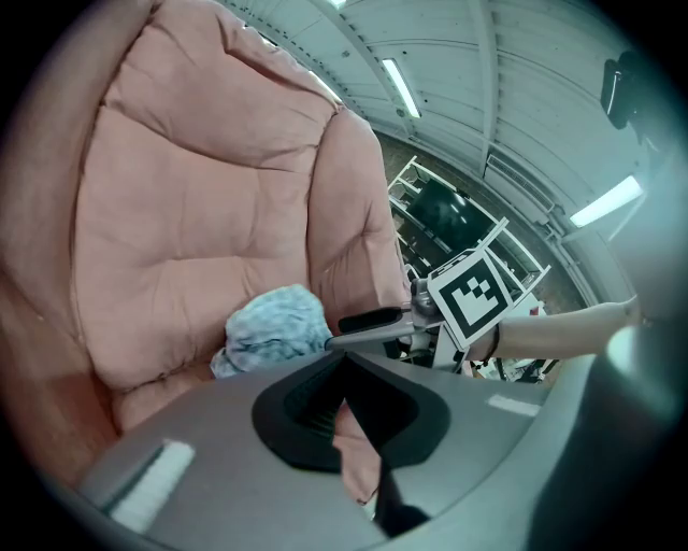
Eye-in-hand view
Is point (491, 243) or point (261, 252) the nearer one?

Point (261, 252)

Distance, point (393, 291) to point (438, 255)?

3.0 metres

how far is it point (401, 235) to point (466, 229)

1.2 metres

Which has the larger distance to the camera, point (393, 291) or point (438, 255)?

Point (438, 255)

